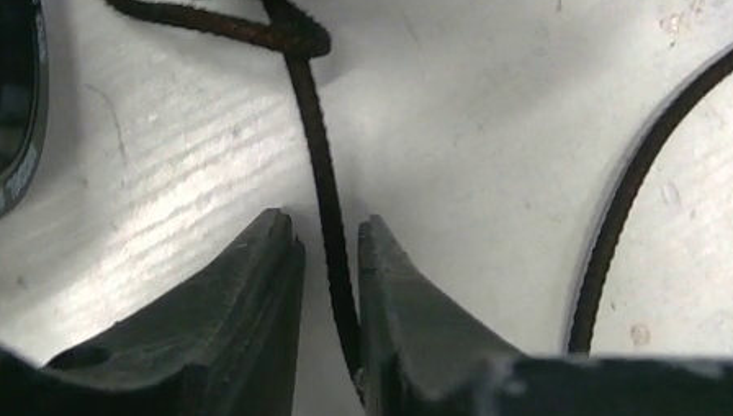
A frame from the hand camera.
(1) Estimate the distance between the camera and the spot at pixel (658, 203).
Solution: 165 mm
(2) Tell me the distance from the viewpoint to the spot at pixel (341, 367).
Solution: 155 mm
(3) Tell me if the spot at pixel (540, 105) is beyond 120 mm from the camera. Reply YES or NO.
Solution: YES
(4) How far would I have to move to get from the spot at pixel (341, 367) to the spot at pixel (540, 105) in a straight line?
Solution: 73 mm
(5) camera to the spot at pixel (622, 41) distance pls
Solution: 165 mm
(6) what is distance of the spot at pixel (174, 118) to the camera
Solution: 151 mm
